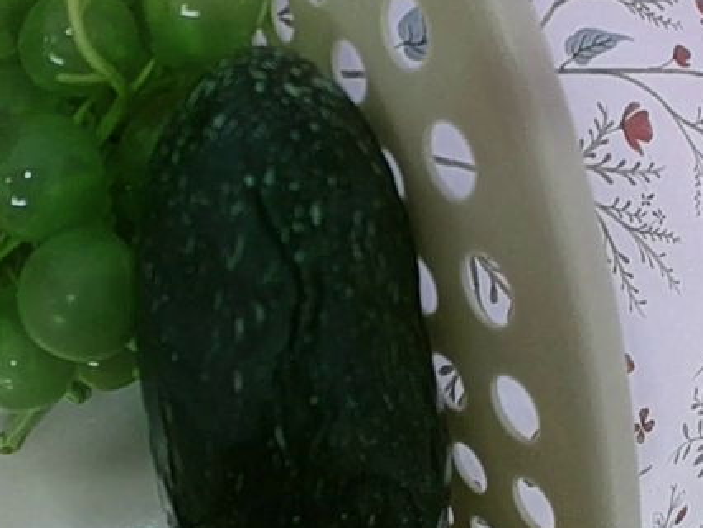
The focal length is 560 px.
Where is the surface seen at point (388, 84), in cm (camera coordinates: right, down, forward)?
(0.5, -2.1, 6.4)

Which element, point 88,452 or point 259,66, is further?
point 88,452

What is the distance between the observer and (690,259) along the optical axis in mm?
171

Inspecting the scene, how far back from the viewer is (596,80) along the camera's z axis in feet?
0.51

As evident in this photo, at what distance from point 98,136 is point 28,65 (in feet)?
0.05

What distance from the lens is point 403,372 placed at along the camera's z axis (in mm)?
63

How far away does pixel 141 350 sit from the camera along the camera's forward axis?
0.06 meters

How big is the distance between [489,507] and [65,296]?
0.07m

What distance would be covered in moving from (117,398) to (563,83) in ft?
0.47

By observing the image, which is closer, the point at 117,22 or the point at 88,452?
the point at 117,22

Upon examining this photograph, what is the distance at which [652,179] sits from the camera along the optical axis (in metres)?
0.16

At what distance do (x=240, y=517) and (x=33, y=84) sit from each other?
0.07 m

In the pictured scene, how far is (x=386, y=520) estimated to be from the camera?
0.06m

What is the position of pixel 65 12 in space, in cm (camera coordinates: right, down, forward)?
(-3.7, -3.4, 6.2)

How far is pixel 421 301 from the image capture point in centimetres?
7.5

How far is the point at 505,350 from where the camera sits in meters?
0.06

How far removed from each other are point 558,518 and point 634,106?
0.14 meters

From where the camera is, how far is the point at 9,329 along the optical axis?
7.5 cm

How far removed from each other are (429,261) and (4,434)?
97 millimetres

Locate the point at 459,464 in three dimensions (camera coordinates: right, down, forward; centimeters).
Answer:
(1.7, 3.1, 8.2)

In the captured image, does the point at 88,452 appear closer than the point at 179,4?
No
